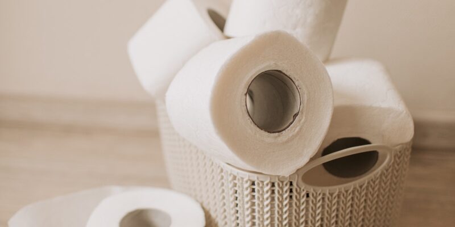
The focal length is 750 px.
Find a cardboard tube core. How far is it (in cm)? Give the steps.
Pixel: (272, 101)
Edge pixels: (270, 70), (275, 132)
Size in the image = sqrt((275 - 270)**2 + (132 - 70)**2) = 62 px
Real size ~ 4.5 cm
Distance from the camera = focal length * real size / size in the image = 750 * 4.5 / 62 = 54.4 cm
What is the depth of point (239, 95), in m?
0.486
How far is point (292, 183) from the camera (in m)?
0.524
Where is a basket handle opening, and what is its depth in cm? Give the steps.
Pixel: (338, 181)
Edge pixels: (297, 181), (392, 152)
Size in the image = sqrt((392 - 297)**2 + (181 - 152)**2) = 99 px
Real size ~ 7.2 cm
Distance from the camera = focal length * real size / size in the image = 750 * 7.2 / 99 = 54.5 cm
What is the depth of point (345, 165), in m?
0.579
